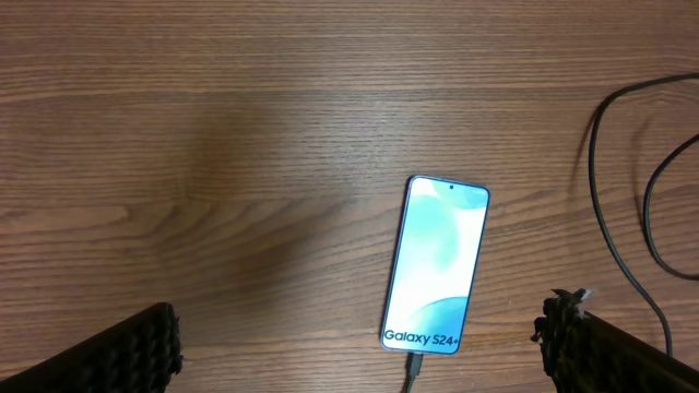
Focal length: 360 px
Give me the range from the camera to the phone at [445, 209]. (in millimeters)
311 mm.
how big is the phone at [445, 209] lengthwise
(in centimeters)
15.7 cm.
